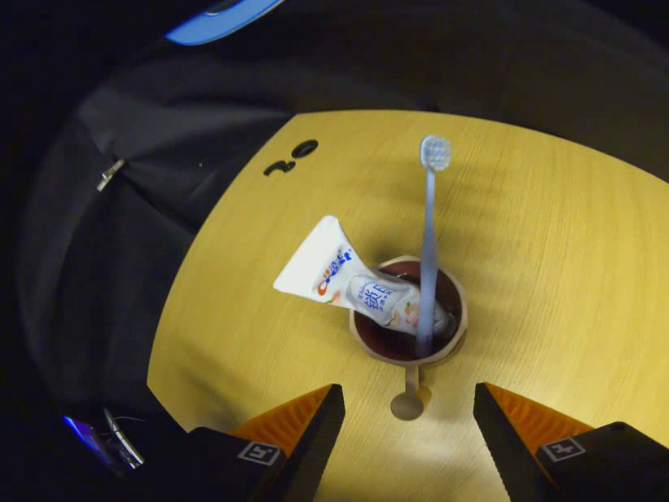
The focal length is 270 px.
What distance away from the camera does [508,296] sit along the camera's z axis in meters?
0.215

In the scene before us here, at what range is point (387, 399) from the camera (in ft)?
0.732

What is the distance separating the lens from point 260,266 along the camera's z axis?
0.379m

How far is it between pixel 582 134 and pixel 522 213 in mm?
192

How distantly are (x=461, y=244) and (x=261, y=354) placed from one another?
29.7 centimetres

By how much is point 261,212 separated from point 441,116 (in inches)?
13.86

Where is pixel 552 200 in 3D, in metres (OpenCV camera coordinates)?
(0.257, -0.080, 0.233)

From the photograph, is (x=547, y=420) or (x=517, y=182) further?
(x=517, y=182)

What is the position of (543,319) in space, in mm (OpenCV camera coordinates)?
(201, 74, 187)

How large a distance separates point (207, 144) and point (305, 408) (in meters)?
0.717

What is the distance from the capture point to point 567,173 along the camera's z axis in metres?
0.236

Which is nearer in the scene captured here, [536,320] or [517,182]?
[536,320]

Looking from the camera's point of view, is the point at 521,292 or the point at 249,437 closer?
the point at 249,437

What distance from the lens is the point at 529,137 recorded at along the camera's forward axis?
0.284 m

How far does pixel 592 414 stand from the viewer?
109 mm

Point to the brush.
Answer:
(428, 235)

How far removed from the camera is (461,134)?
0.334m

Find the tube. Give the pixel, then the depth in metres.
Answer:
(338, 275), 0.147 metres

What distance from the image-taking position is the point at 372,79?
0.341 meters

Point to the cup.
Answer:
(380,345)
